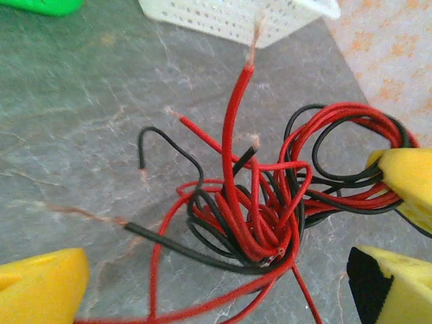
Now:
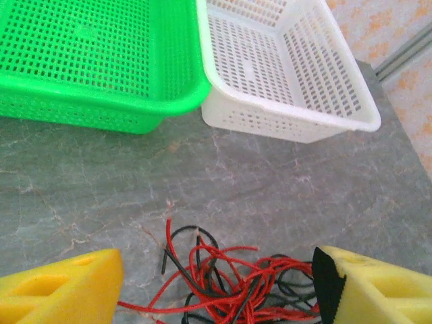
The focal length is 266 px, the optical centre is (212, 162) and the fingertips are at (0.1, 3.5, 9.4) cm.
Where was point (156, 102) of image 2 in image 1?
out of view
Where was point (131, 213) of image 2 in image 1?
[62, 122]
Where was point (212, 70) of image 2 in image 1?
out of view
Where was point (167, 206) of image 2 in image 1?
[114, 113]
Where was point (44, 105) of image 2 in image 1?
out of view
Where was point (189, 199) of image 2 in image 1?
[141, 104]
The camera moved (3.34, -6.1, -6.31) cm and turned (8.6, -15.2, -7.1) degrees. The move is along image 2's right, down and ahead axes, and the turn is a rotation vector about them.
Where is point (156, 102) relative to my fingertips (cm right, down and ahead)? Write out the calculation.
Match in image 1: out of view, so can't triangulate
Estimated depth ≈ 23.2 cm
Right of the camera = (x - centre x) * depth / focal length = (156 - 212) * 23.2 / 266 = -4.9 cm
Down from the camera = (y - centre y) * depth / focal length = (102 - 162) * 23.2 / 266 = -5.2 cm
From the fingertips = (right, down, depth) - fingertips = (-4.9, -5.2, 23.2) - (0.1, 3.5, 9.4) = (-5.0, -8.7, 13.8) cm
Would closing now pinch that exact spot? no
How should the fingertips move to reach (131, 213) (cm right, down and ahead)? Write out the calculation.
Match in image 1: (62, 122)
Lens distortion: small
Corrected for the turn = (62, 122) rotated by (-8.6, 15.2, 7.1) degrees = (149, 152)
Shift in y = 152 - 213 = -61 px
Pixels from centre = 152 - 162 = -10 px
Depth = (focal length * move down - pixels from centre * move ahead) / shift = (266 * (-6.1) - (-10) * (-6.31)) / (-61) = (-1622.6 - 63.1) / (-61) = -1685.7 / (-61) = 27.6 cm
Right of the camera = (x - centre x) * depth / focal length = (131 - 212) * 27.6 / 266 = -8.4 cm
Down from the camera = (y - centre y) * depth / focal length = (213 - 162) * 27.6 / 266 = 5.3 cm
From the fingertips = (right, down, depth) - fingertips = (-8.4, 5.3, 27.6) - (0.1, 3.5, 9.4) = (-8.5, 1.8, 18.2) cm
Would closing now pinch that exact spot? no
